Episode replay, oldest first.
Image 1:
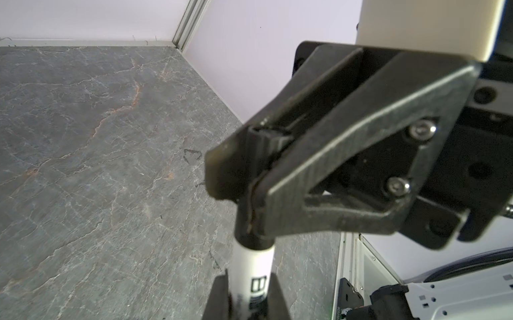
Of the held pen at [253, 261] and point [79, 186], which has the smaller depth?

held pen at [253, 261]

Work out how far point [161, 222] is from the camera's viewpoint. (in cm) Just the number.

33.4

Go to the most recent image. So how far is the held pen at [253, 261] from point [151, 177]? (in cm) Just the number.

34.3

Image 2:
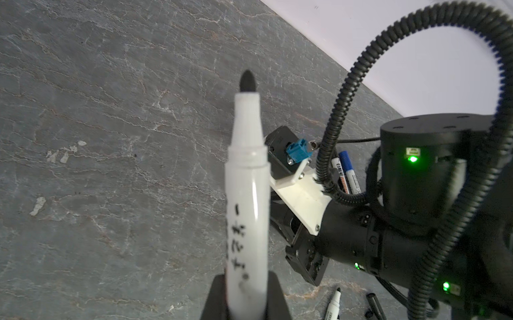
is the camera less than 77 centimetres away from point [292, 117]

Yes.

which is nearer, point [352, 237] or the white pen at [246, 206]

white pen at [246, 206]

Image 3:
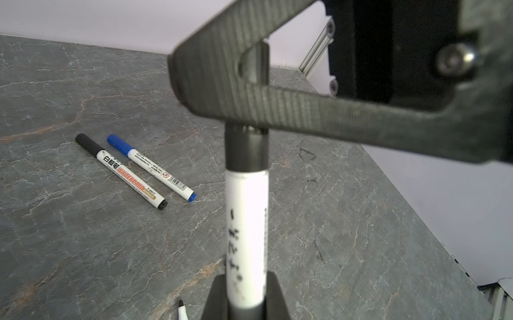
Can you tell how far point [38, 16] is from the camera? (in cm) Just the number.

33.4

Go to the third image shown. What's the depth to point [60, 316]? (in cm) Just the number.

18.2

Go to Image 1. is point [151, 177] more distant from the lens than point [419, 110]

Yes.

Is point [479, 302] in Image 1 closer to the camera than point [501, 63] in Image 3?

No.

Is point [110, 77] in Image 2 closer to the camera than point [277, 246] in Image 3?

Yes.

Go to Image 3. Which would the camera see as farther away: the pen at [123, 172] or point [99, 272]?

pen at [123, 172]

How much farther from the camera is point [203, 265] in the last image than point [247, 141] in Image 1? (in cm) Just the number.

19.9

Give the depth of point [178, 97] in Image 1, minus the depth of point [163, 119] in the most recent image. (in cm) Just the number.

16.5

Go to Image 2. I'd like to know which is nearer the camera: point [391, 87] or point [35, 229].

point [35, 229]

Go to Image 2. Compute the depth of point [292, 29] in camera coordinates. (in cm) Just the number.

47.9

